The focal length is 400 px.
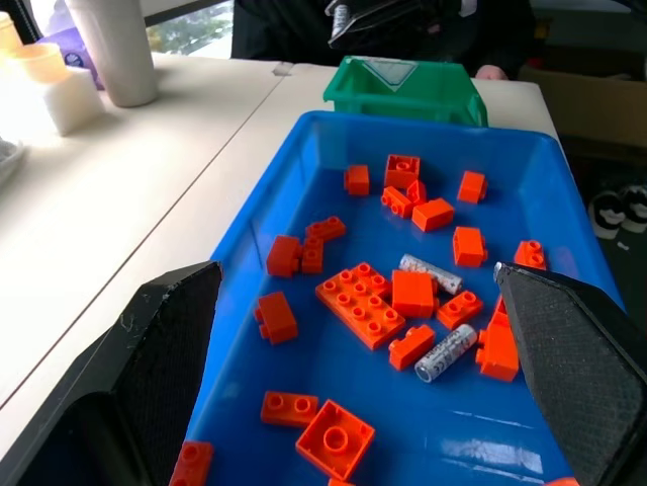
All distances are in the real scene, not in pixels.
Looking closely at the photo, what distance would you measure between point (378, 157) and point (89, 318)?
0.271m

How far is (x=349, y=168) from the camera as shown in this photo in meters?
0.370

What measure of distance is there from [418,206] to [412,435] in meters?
0.182

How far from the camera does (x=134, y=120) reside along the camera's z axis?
19.26 inches

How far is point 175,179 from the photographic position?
15.23 inches

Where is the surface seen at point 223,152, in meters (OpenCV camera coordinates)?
(-0.106, -0.099, 0.427)

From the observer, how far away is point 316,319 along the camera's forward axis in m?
0.262

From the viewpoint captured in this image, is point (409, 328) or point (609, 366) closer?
point (609, 366)

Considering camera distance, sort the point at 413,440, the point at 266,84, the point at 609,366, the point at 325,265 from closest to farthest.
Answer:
the point at 609,366 < the point at 413,440 < the point at 325,265 < the point at 266,84

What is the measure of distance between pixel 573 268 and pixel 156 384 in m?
0.257

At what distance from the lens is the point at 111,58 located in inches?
18.70

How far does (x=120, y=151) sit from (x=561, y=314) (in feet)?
1.519

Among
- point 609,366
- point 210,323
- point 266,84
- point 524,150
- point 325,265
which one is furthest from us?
point 266,84

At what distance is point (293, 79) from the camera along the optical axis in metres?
0.602

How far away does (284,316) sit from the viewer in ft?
0.813

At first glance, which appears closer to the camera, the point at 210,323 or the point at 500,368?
the point at 210,323

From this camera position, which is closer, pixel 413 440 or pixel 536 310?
pixel 536 310

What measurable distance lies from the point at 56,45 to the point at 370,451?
20.84 inches

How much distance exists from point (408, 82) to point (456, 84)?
53mm

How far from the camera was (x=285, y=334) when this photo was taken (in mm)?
245

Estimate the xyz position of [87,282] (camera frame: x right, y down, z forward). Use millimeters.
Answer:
(-169, 27, 286)

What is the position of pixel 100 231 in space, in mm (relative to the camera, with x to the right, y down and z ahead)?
(-184, -12, 329)

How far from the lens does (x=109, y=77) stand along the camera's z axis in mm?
487
